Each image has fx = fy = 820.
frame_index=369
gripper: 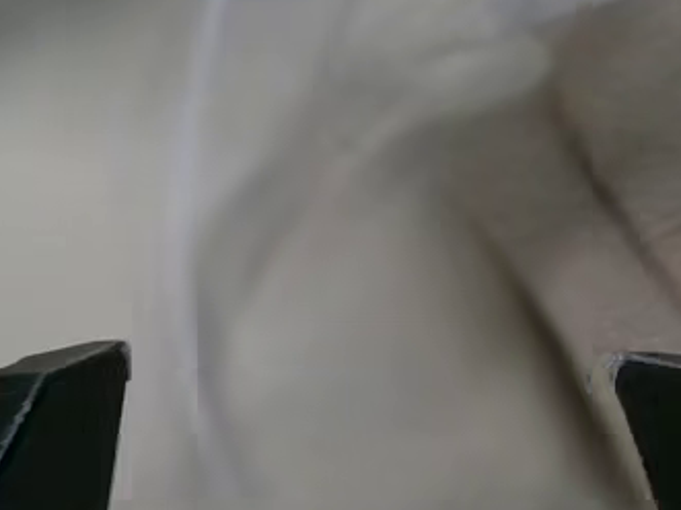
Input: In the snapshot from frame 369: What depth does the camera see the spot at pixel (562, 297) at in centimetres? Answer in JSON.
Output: {"answer_cm": 20.5}
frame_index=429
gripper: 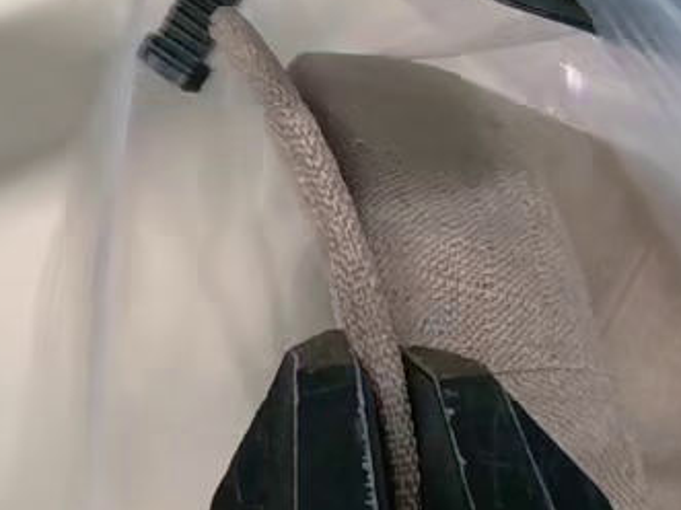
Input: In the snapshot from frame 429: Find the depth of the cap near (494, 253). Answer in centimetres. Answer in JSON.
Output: {"answer_cm": 12.2}
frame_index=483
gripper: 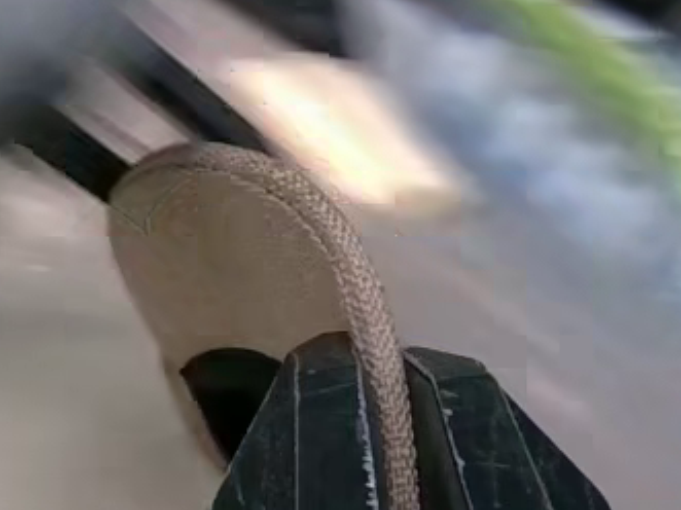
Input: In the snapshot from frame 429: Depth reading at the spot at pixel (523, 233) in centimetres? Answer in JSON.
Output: {"answer_cm": 12.9}
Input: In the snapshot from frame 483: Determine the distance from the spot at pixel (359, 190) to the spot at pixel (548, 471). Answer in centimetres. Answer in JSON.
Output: {"answer_cm": 40.0}
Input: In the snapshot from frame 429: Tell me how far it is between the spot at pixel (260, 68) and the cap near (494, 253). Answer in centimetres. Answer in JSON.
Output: {"answer_cm": 4.4}
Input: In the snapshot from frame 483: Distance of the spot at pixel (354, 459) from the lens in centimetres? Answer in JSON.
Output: {"answer_cm": 6.9}
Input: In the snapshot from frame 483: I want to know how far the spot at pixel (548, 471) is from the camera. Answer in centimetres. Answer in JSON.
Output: {"answer_cm": 6.9}
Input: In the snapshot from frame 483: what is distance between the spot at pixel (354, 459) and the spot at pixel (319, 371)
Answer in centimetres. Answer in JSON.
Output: {"answer_cm": 1.3}
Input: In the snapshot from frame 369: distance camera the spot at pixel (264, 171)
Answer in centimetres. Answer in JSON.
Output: {"answer_cm": 20.5}
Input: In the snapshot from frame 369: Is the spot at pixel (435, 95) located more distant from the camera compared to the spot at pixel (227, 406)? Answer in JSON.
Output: {"answer": true}
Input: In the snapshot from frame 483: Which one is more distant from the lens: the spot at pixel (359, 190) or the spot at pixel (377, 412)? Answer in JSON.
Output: {"answer": "spot at pixel (359, 190)"}
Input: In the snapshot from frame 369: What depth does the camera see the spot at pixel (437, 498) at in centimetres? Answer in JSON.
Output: {"answer_cm": 16.7}
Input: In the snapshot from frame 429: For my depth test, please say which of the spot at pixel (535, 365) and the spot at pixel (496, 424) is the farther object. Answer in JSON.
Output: {"answer": "spot at pixel (535, 365)"}
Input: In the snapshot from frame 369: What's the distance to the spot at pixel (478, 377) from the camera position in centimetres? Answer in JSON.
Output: {"answer_cm": 18.7}
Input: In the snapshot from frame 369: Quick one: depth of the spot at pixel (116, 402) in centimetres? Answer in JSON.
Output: {"answer_cm": 9.3}
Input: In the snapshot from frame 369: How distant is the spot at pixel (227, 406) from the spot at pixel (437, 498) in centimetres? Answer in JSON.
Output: {"answer_cm": 4.8}
